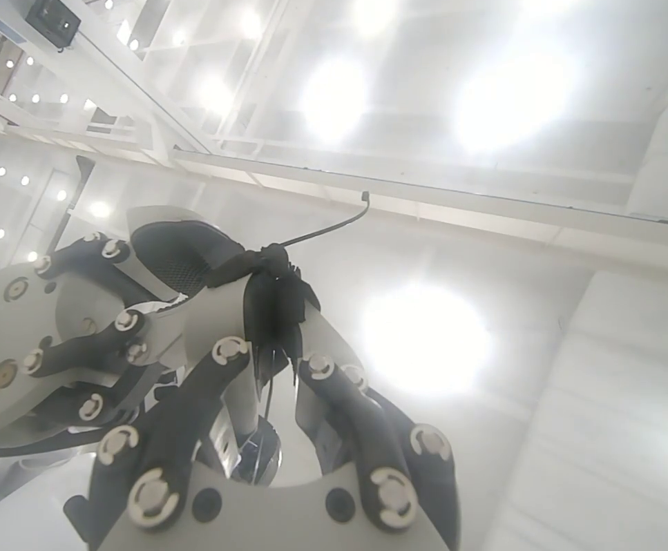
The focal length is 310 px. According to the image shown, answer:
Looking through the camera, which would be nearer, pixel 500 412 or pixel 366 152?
pixel 500 412

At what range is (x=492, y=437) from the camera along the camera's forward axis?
2117 millimetres

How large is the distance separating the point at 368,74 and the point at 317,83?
513 millimetres

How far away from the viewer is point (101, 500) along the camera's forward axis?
0.201 feet

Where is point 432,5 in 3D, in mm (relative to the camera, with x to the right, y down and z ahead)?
(871, -2560, 3245)

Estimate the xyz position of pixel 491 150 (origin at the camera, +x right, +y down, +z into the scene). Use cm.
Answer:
(109.8, -90.3, 253.2)

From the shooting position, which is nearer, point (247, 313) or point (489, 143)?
point (247, 313)

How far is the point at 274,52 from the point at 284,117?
33.02 inches

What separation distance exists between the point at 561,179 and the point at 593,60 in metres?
0.927

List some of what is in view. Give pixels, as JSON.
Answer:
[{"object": "black zip tie", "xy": [324, 231]}]

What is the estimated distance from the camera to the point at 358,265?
9.198ft

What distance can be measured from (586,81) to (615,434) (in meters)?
2.286

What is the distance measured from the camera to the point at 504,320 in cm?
231.4

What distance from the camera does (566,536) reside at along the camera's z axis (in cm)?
165.8

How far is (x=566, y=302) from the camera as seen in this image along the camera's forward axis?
7.303 feet

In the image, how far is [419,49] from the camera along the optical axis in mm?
3146

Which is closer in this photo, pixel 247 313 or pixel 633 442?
pixel 247 313

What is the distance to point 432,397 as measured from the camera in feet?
7.500
